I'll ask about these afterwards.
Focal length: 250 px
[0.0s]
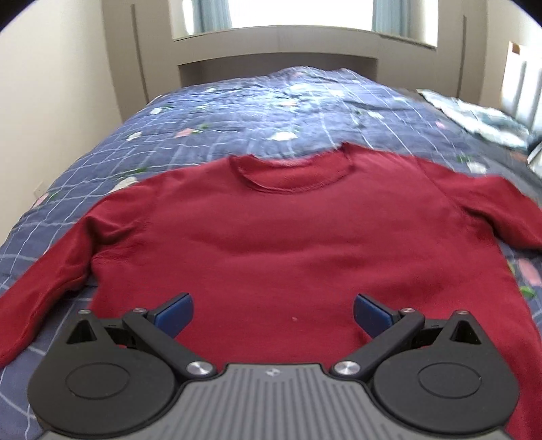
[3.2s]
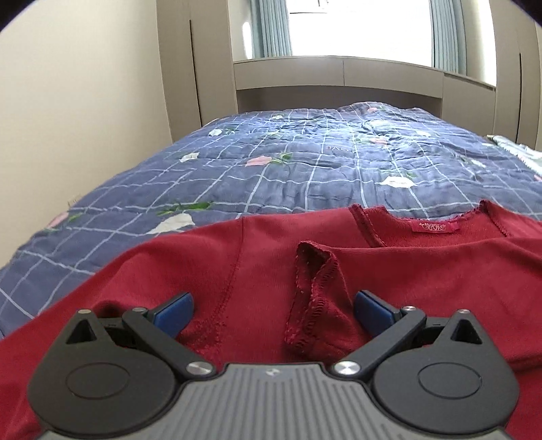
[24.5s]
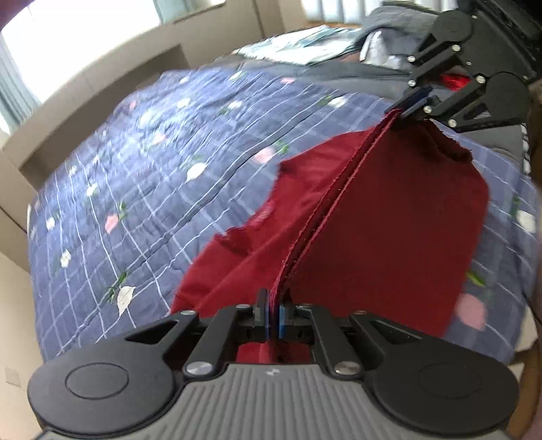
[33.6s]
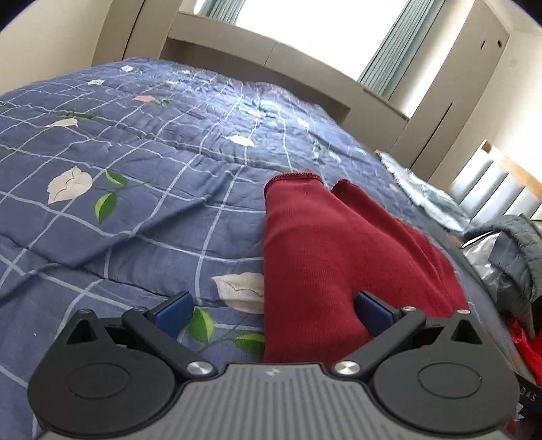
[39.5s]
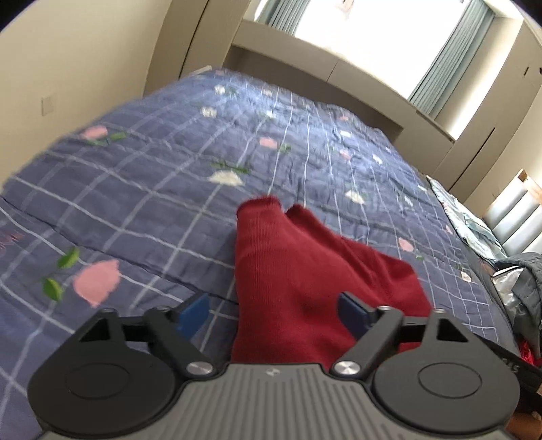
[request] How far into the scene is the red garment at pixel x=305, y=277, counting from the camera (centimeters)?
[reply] 20.8 cm
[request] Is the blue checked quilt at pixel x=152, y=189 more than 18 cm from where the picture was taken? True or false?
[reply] true
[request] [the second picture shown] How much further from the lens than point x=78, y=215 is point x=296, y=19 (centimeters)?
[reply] 112.6 cm
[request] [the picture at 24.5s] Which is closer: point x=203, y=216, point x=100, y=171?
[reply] point x=203, y=216
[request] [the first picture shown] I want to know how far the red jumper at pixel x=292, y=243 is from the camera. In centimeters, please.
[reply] 21.0 cm
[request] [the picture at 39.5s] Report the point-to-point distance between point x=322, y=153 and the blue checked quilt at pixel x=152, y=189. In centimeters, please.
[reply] 47.6 cm
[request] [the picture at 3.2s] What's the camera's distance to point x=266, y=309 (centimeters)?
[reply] 13.4 cm
